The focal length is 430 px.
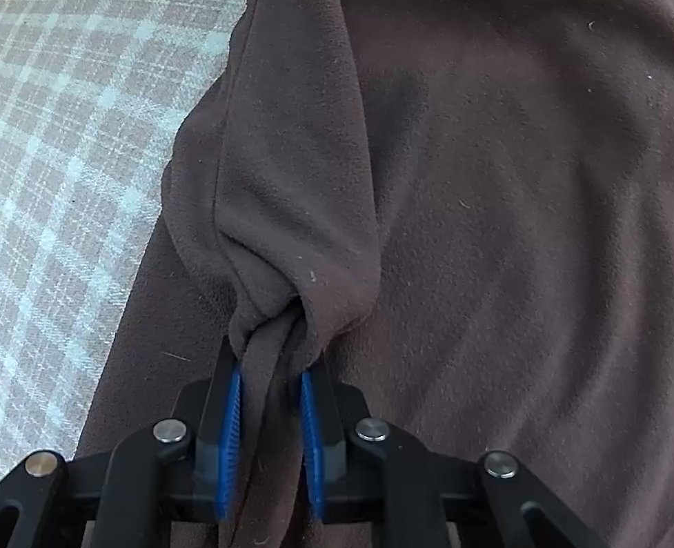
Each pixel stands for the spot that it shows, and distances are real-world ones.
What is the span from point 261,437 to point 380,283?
0.186ft

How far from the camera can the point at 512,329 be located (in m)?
0.124

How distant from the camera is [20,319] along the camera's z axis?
0.185m

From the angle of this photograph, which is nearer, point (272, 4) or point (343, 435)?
point (343, 435)

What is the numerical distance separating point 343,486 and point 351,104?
96 millimetres

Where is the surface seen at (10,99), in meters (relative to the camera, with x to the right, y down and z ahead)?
(-0.207, -0.110, 0.197)

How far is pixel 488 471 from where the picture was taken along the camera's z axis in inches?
2.90

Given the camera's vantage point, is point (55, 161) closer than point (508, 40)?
No

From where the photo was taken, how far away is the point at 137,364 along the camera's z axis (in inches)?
5.50

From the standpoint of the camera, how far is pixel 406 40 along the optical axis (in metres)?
0.136

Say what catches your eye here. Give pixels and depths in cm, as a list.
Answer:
- plaid cloth [48,88]: 18.7 cm
- fleece shirt [579,158]: 12.7 cm

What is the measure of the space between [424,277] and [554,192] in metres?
0.055

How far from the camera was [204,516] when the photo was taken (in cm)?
6.5

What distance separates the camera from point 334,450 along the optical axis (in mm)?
76

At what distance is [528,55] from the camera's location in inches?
5.17

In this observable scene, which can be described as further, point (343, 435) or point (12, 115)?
point (12, 115)

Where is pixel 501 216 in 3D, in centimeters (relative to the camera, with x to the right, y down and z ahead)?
(5.3, -1.7, 12.7)

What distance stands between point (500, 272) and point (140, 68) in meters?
0.178
